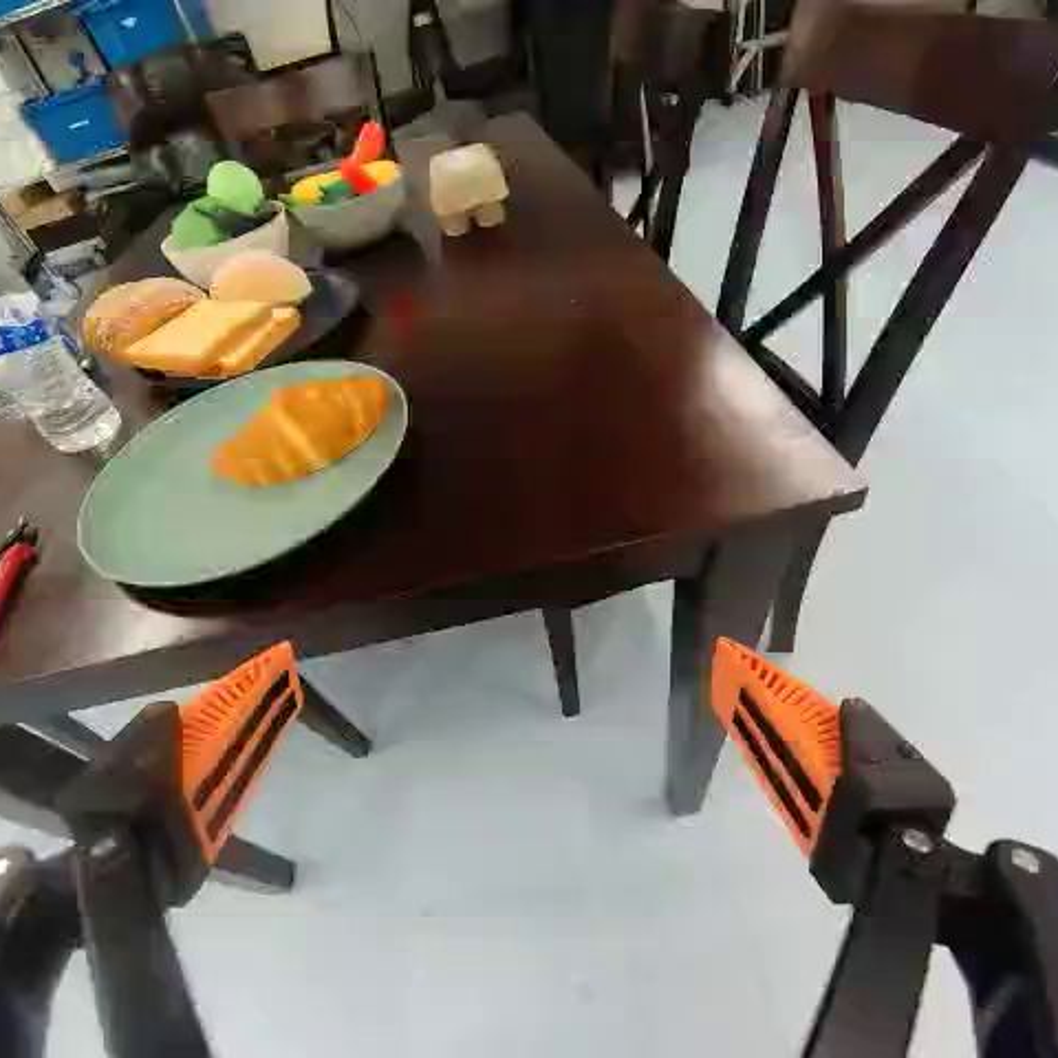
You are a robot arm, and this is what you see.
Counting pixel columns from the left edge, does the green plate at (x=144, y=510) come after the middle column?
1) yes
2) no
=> 2)
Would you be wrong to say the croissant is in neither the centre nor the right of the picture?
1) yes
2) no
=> 2)
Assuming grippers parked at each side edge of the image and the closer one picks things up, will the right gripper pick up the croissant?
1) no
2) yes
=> 1)
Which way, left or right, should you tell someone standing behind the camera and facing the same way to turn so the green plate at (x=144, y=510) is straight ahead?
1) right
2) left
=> 2)
